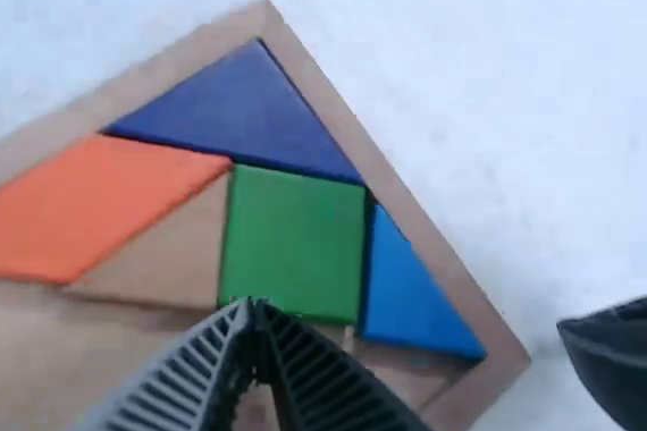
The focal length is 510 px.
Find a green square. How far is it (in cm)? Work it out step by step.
Position in the image: (295, 229)
Endpoints: (226, 237), (362, 252)
Size in the image = √((362 - 226)² + (252 - 237)²) = 137 px
Real size ≈ 3.8 cm
Depth = focal length · real size / size in the image = 510 · 3.8 / 137 = 14.1 cm
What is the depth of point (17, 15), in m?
0.145
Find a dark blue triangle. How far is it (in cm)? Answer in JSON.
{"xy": [240, 109], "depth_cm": 14.3}
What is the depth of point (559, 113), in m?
0.176
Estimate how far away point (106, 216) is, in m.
0.131
